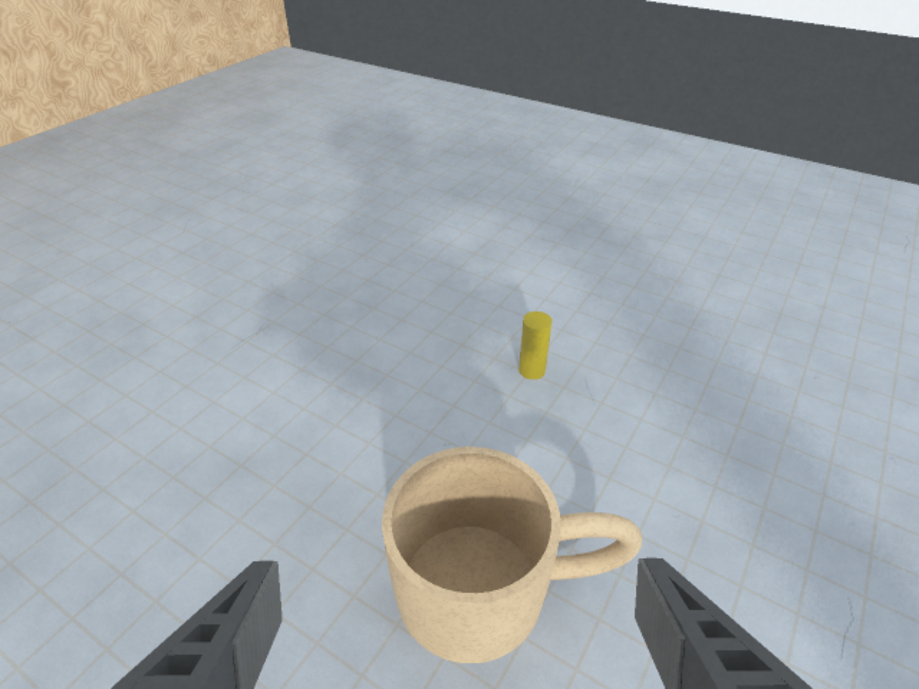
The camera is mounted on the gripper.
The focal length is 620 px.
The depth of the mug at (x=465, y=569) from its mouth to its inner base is 55 mm.
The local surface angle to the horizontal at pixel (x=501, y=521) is 87°.
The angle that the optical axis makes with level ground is 41°.
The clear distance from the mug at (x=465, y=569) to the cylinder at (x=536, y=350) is 107 mm.
